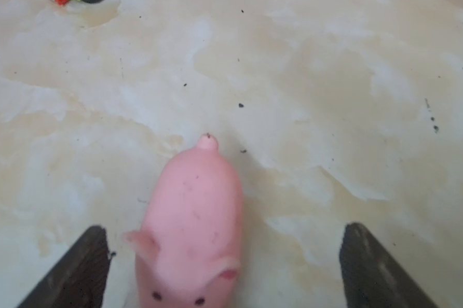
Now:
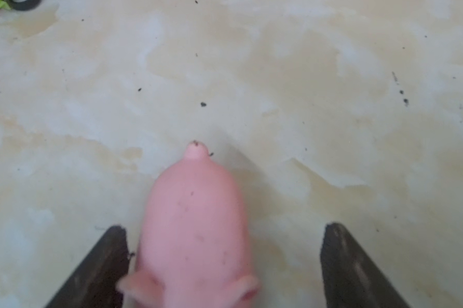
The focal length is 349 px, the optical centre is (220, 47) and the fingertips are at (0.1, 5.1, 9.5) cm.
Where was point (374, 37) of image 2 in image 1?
[410, 63]
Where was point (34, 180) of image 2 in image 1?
[90, 151]
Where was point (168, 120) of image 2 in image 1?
[208, 115]
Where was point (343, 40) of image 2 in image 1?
[379, 62]
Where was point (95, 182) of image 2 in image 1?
[140, 160]
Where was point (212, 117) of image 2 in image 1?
[247, 118]
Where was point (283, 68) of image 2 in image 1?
[318, 82]
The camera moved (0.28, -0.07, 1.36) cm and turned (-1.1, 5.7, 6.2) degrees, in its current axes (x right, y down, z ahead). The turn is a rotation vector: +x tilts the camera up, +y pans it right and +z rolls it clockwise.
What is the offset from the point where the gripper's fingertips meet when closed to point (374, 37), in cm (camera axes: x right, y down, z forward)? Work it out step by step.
Same point in image 1: (410, 63)
Lens distortion: small
Without the rotation = (410, 63) rotated by (1.1, -5.7, -6.2) degrees = (367, 38)
Disparity in x = 367 - 374 = -7 px, too small to triangulate
Depth: about 15.7 cm
Right of the camera = (x - centre x) * depth / focal length = (374 - 220) * 15.7 / 349 = 6.9 cm
Down from the camera = (y - centre y) * depth / focal length = (37 - 47) * 15.7 / 349 = -0.4 cm
Offset = (right, down, depth) - fingertips = (6.9, -0.4, 15.7) - (0.1, 5.1, 9.5) = (6.8, -5.5, 6.2) cm
Would closing now pinch that exact spot? no
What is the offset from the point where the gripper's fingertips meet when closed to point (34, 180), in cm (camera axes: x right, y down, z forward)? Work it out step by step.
Same point in image 1: (90, 151)
Lens distortion: small
Without the rotation = (90, 151) rotated by (1.1, -5.7, -6.2) degrees = (62, 164)
Disparity in x = 62 - 34 = 28 px
Pixels from centre = 62 - 220 = -158 px
Depth = (focal length * move right - pixels from centre * move ahead) / disparity = (349 * 0.28 - (-158) * 1.36) / 28 = (97.72 - (-214.88)) / 28 = 312.6 / 28 = 11.2 cm
Right of the camera: about -6.0 cm
Down from the camera: about 4.0 cm
Offset = (right, down, depth) - fingertips = (-6.0, 4.0, 11.2) - (0.1, 5.1, 9.5) = (-6.1, -1.1, 1.7) cm
Would closing now pinch that exact spot? no
